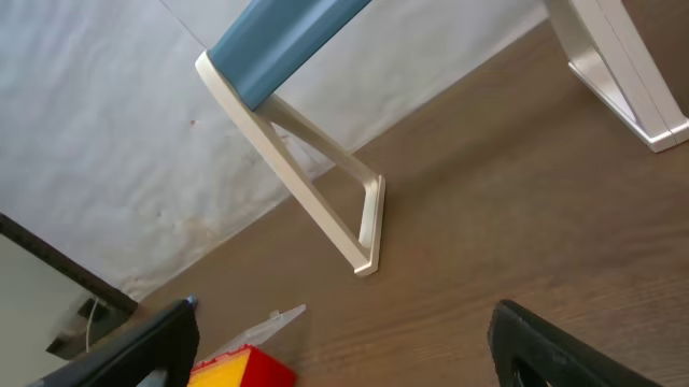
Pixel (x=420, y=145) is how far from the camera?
52.2 cm
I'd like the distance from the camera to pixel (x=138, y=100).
70.6 cm
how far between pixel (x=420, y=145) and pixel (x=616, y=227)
30.6 cm
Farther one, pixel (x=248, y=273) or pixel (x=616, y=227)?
pixel (x=248, y=273)
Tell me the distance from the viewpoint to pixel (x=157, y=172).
80.7 cm
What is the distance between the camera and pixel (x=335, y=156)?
46.9 cm
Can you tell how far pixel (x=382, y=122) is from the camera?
64.9 cm
